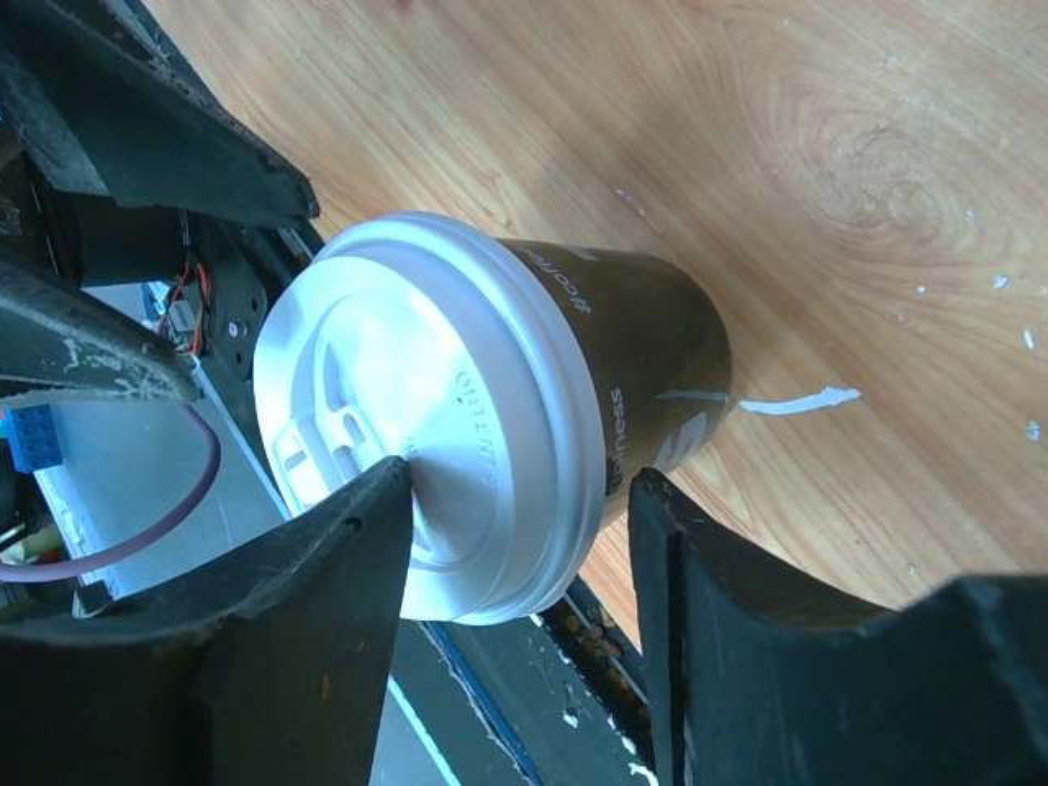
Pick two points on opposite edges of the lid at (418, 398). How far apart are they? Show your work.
True size ≈ 8.1 cm
Edge pixels: (291, 283), (586, 552)
Size in pixels = √((586 - 291)² + (552 - 283)²) = 399 px
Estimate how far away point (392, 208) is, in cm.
29.1
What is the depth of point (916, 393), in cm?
17.3
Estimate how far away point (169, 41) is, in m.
0.39
